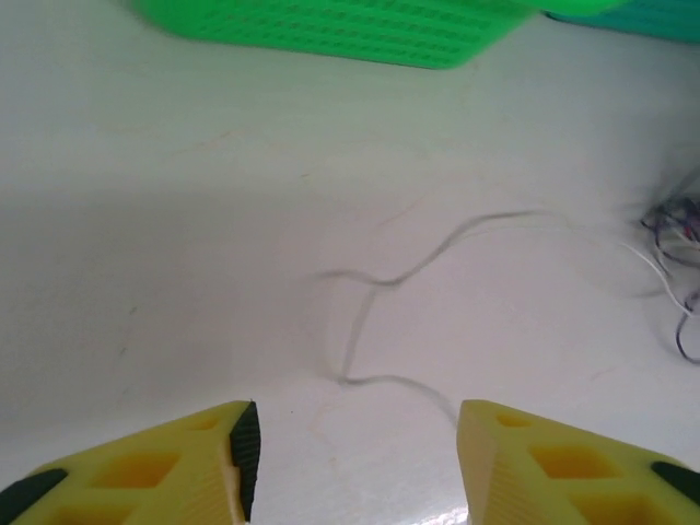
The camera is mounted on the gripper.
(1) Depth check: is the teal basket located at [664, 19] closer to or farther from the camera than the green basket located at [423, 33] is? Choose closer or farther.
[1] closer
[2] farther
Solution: [2]
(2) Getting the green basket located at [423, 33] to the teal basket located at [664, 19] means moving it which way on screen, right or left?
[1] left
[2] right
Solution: [2]
